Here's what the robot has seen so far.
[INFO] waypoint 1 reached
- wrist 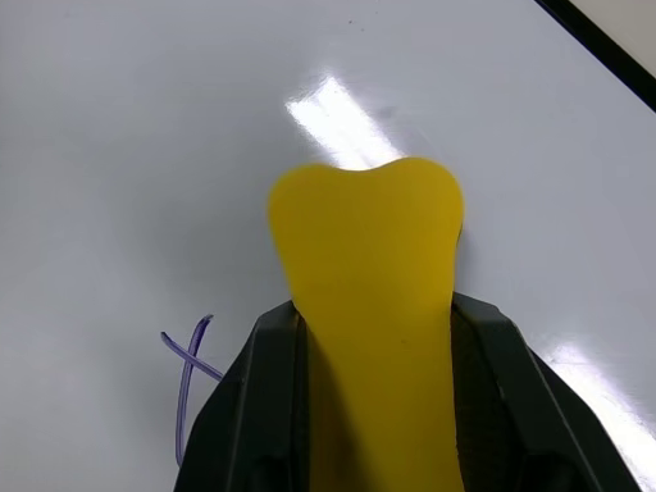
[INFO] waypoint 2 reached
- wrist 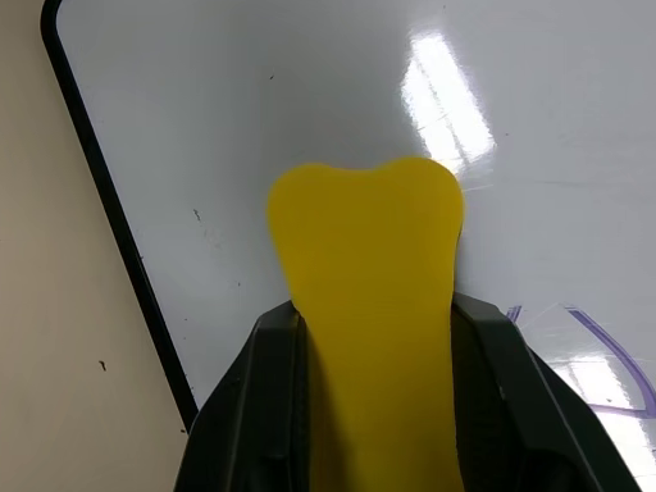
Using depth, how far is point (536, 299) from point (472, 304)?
0.026 meters
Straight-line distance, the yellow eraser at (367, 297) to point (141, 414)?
0.070 meters
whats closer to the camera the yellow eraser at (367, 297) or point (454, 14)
the yellow eraser at (367, 297)
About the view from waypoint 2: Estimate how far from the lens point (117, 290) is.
0.127 meters
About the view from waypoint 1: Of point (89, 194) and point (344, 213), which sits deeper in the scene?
point (89, 194)
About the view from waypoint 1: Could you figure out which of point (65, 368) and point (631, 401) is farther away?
point (65, 368)
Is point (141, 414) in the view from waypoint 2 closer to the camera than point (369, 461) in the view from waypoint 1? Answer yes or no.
no
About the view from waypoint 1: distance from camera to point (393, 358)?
0.087 meters
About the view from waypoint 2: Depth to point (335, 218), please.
0.089 meters
